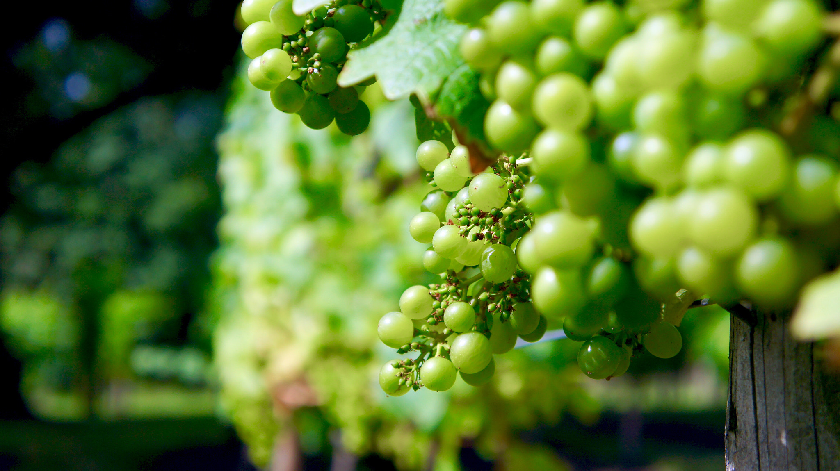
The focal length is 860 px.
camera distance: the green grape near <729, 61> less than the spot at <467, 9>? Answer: yes
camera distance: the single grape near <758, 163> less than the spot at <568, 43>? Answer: yes
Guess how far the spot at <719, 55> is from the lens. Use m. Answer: 0.173
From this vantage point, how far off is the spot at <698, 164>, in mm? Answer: 175
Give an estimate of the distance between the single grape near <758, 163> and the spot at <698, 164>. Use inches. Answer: 0.5
